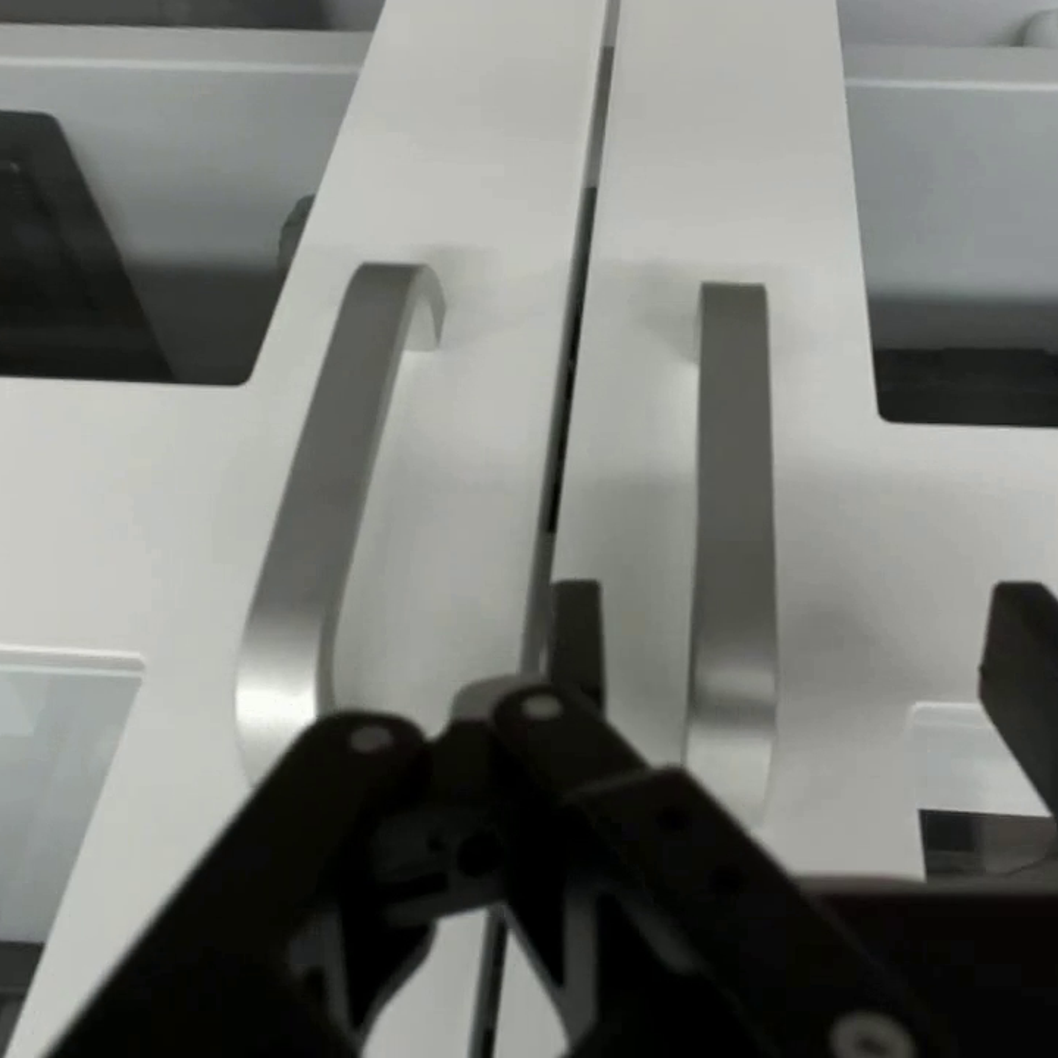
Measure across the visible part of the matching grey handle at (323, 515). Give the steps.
Real size ≈ 1.5 cm
Endpoints: (279, 506), (361, 524)
Apparent size = √((361 - 279)² + (524 - 506)²) = 84 px
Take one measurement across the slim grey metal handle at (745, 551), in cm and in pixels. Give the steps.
Real size ≈ 1.3 cm
Endpoints: (696, 550), (775, 553)
Apparent size = √((775 - 696)² + (553 - 550)²) = 79 px
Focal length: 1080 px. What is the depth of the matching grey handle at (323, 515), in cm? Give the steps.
Distance from the camera = focal length · real size / apparent size = 1080 · 1.5 / 84 = 19.3 cm
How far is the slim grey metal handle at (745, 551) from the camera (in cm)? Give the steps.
Distance from the camera = focal length · real size / apparent size = 1080 · 1.3 / 79 = 17.8 cm
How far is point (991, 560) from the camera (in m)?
0.20
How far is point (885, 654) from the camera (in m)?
0.19
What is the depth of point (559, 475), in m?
0.22
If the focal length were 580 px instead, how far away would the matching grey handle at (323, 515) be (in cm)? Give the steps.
Distance from the camera = focal length · real size / apparent size = 580 · 1.5 / 84 = 10.4 cm
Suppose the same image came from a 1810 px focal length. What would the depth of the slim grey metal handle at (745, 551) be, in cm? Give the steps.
Distance from the camera = focal length · real size / apparent size = 1810 · 1.3 / 79 = 29.8 cm
